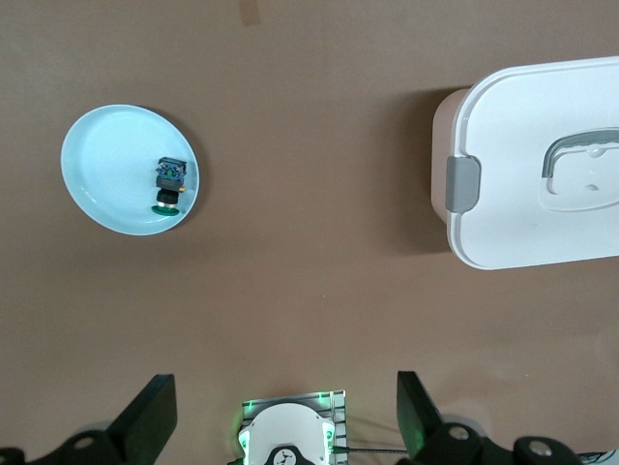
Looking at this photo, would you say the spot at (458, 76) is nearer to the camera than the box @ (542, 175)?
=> No.
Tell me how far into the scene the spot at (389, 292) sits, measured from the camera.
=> Roughly 64.7 centimetres.
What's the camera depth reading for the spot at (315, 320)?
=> 65.7 centimetres or so.
